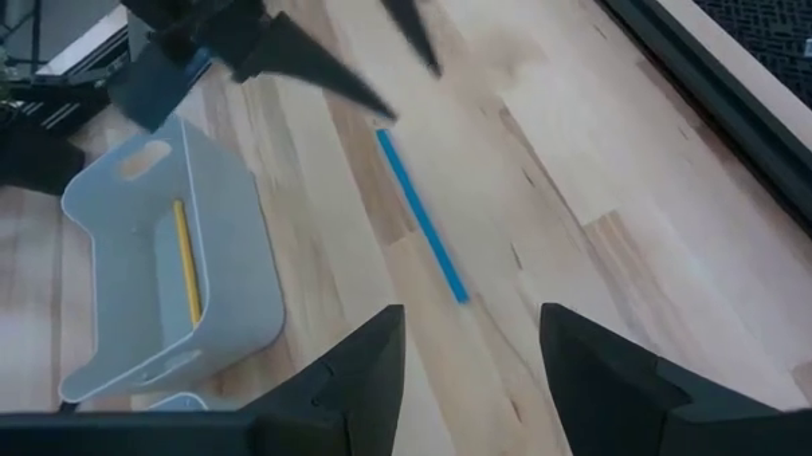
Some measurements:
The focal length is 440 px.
Operator: Does the end effector need a leftward or rightward shift to align with the yellow pencil at x=192, y=290?
Robot: Left
Operator: If the gripper moves 40 centimetres in the direction it points, is it still short of the yellow pencil at x=192, y=290, or not?
Robot: No
